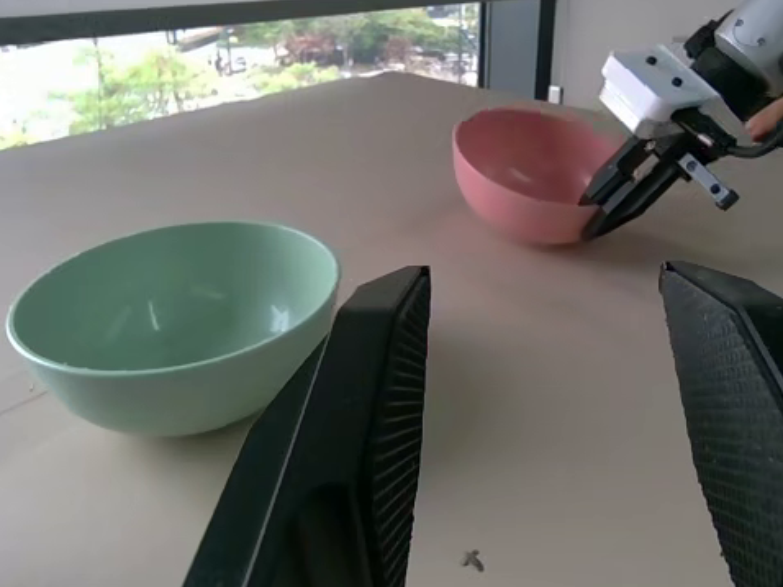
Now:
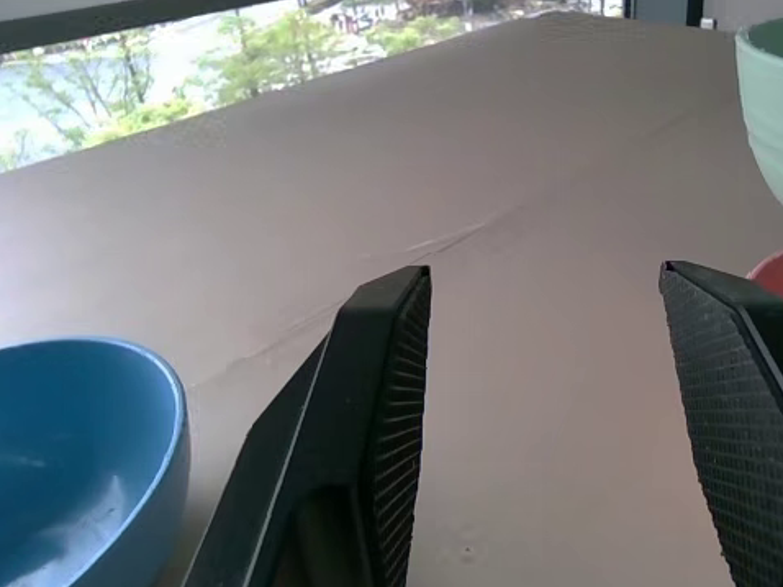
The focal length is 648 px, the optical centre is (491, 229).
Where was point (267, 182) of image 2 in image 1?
[81, 229]
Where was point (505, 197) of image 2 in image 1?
hidden
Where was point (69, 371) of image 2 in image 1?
out of view
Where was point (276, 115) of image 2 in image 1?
[112, 156]
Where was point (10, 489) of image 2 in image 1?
out of view
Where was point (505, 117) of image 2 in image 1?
[350, 171]
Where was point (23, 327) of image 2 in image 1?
out of view
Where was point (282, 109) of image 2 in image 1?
[122, 150]
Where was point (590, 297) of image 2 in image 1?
hidden
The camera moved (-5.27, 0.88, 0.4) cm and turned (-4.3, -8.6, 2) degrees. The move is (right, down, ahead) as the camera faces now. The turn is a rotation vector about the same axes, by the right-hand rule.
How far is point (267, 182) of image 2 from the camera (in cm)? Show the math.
Match in image 1: (81, 229)
Lens distortion: too large to triangulate
Estimated depth ≈ 49.1 cm
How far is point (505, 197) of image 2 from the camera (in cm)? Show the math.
Match in image 1: hidden, so can't triangulate
Estimated depth ≈ 43.4 cm
